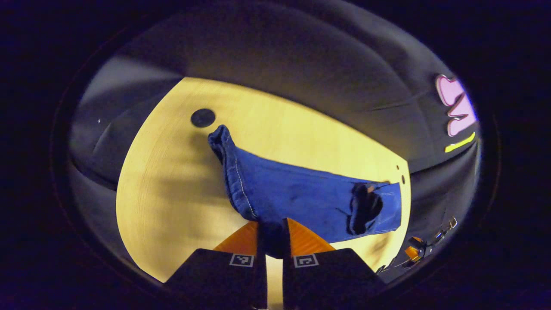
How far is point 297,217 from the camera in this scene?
0.850 feet

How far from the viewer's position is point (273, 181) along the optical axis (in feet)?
0.91

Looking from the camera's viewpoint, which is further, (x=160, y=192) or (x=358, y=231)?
(x=358, y=231)

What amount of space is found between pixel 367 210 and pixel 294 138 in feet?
0.97

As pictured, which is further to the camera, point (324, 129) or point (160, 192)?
point (324, 129)

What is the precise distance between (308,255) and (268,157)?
22.6 cm

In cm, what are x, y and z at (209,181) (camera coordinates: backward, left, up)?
(-23.0, 12.1, -5.1)

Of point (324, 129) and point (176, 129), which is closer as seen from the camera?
point (176, 129)

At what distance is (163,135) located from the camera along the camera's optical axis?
0.741 feet

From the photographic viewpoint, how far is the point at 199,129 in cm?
25.7

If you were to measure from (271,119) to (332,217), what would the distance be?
11.74 inches

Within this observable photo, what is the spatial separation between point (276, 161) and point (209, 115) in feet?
0.63

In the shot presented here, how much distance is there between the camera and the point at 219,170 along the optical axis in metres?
0.24

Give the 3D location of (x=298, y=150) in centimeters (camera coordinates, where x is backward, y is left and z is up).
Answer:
(-30.2, -5.2, 1.6)

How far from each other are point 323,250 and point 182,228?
0.24 m

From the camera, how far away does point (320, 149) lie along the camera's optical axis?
31.9 cm

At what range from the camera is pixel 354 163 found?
1.119ft

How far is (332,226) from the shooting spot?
0.27 m

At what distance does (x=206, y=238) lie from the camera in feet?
0.62

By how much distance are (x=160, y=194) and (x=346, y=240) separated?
1.467 ft

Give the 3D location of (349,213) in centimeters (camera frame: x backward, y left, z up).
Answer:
(-29.2, -19.3, -16.5)
